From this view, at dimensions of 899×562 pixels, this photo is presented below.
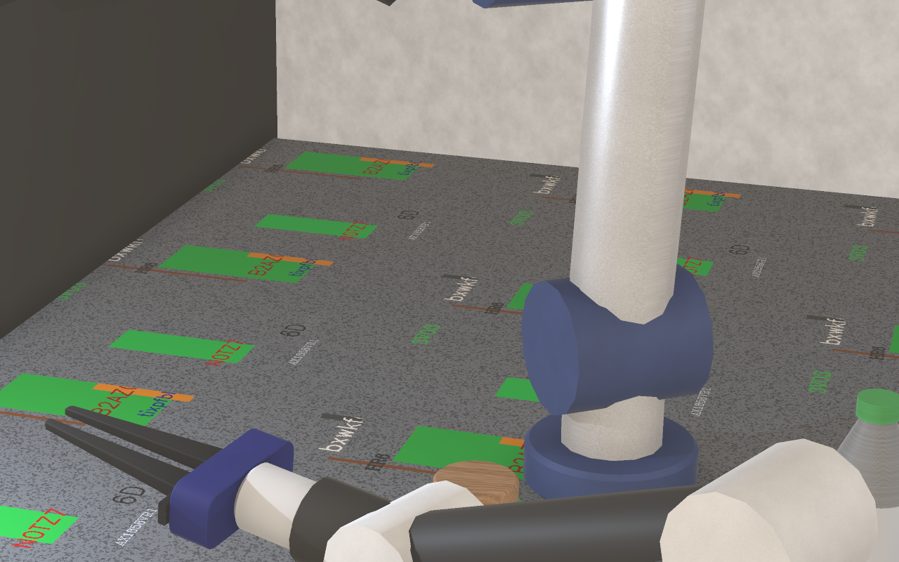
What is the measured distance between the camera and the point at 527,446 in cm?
157.7

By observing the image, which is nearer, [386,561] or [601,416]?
[386,561]

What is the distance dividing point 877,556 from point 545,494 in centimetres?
29.8

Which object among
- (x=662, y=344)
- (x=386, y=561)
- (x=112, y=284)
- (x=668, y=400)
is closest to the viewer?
(x=386, y=561)

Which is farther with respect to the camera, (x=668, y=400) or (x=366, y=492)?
(x=668, y=400)

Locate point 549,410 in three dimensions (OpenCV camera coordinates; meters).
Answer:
(0.077, 0.100, 1.550)

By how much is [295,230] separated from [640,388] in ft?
2.384

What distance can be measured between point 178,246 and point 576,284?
70.3 centimetres

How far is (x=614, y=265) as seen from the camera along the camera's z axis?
148.9cm

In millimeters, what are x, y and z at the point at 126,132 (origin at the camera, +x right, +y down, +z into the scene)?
(-333, -153, 2074)

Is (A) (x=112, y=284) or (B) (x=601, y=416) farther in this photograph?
(A) (x=112, y=284)

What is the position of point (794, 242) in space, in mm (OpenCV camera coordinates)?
(369, -41, 2152)

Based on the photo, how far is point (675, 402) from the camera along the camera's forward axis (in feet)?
5.719

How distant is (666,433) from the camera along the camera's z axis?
1599 mm

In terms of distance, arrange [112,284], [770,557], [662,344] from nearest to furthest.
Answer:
[770,557] → [662,344] → [112,284]

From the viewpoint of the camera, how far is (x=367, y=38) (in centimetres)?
473.5

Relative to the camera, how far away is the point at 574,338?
1.491 metres

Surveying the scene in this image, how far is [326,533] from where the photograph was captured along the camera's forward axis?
1194 mm

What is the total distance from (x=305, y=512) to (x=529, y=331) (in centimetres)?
40.7

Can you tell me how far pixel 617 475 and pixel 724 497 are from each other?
607 millimetres

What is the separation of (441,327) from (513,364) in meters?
0.111

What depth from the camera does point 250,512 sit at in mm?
1223

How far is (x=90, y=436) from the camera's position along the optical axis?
1.284m
